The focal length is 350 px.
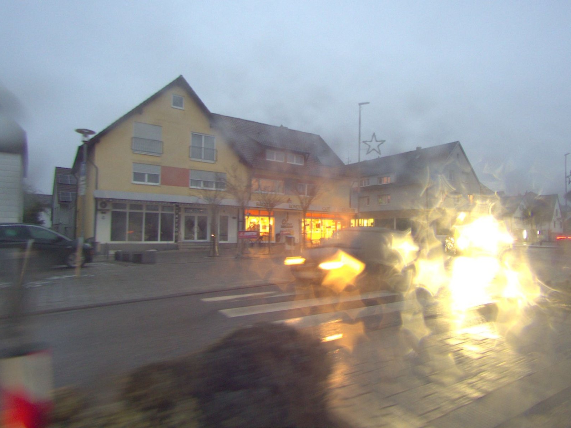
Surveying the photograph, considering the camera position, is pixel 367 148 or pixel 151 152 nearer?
pixel 367 148

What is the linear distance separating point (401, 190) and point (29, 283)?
145 feet

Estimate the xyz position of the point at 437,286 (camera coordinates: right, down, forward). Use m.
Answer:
(3.59, 1.63, 8.22)

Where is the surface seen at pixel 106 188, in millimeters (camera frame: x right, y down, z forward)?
(-11608, -1602, 22952)

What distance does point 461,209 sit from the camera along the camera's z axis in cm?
4637

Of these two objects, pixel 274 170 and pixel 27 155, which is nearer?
pixel 27 155

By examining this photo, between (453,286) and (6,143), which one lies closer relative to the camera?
(453,286)

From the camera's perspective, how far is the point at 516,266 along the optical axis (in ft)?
37.5

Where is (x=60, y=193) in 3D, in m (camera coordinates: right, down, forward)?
(-29.14, -2.58, 46.00)

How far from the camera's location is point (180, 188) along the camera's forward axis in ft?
88.1

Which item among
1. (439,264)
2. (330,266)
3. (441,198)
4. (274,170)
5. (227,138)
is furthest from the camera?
(441,198)

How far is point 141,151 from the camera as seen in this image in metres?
25.4

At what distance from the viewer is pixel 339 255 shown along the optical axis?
303 inches

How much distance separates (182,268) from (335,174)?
85.8ft

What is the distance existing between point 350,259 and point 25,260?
736 cm

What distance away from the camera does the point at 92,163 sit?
23.7 m

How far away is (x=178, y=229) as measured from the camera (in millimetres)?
27337

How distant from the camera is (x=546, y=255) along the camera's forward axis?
14977mm

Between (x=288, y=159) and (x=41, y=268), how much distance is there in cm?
2484

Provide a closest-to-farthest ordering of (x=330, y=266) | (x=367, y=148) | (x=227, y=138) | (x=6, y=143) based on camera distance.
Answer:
1. (x=330, y=266)
2. (x=367, y=148)
3. (x=6, y=143)
4. (x=227, y=138)

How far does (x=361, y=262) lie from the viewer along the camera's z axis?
25.3 ft

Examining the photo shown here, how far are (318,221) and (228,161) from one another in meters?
10.6

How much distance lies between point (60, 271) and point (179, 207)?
17969mm
